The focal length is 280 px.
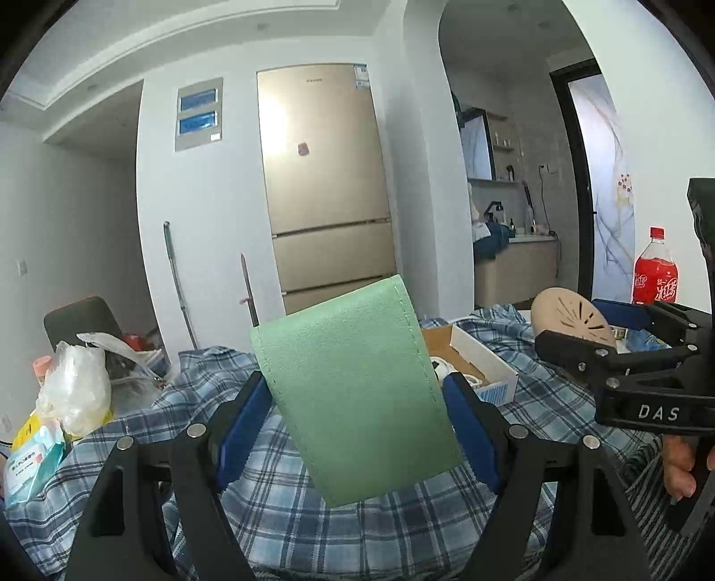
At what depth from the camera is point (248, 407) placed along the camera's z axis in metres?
0.088

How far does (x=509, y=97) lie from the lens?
1644 mm

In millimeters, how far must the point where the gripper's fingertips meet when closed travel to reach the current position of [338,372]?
23

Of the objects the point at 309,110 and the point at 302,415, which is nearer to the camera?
the point at 302,415

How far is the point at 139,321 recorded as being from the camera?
2.658 meters

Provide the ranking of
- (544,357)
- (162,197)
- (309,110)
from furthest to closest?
(162,197) > (309,110) > (544,357)

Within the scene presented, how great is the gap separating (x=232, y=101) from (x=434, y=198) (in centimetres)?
140.7

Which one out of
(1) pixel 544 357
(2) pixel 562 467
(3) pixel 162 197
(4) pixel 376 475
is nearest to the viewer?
(2) pixel 562 467

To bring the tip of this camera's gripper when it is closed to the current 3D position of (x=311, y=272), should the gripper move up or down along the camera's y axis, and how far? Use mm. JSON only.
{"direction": "up", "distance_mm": 160}

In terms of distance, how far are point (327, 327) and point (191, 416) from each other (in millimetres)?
301

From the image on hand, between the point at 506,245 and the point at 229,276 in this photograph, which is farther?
the point at 229,276

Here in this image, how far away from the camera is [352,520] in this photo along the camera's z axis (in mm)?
169

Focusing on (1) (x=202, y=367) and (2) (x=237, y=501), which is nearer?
(2) (x=237, y=501)

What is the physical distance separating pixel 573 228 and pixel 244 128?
2.360 meters

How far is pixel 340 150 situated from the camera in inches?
41.51

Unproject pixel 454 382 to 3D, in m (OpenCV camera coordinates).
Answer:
(0.039, 0.032, 0.102)

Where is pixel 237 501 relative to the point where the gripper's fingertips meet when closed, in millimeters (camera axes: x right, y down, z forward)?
(-108, 145, 51)

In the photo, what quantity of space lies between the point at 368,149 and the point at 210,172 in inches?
38.95

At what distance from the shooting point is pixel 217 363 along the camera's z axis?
1.387 feet

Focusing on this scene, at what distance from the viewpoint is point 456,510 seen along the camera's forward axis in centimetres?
16.4

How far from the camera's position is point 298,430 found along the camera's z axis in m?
0.108

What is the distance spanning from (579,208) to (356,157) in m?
1.656

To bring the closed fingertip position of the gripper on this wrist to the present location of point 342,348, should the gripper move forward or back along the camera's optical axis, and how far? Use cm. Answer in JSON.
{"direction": "back", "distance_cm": 2.1}

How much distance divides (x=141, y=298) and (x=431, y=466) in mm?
3895

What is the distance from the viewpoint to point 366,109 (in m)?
1.027

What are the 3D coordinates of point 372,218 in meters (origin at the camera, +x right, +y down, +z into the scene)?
(0.064, -0.361, 1.159)

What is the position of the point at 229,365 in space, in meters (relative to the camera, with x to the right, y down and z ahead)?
(-0.226, 0.112, 0.437)
